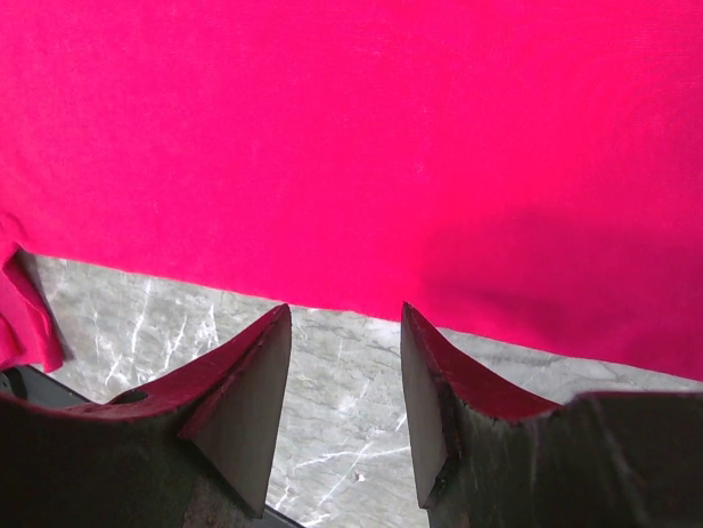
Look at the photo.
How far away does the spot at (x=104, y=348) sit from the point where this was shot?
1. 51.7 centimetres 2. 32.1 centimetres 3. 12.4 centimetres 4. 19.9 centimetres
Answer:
2
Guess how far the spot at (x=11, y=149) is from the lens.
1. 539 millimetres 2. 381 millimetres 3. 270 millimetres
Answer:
3
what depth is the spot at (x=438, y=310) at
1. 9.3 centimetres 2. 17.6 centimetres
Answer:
2
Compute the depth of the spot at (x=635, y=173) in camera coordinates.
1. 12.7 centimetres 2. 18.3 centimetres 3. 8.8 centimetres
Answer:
1
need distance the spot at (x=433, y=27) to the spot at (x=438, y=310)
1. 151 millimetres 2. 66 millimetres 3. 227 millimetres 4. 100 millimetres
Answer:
4
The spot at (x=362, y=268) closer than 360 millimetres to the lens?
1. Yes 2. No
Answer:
1
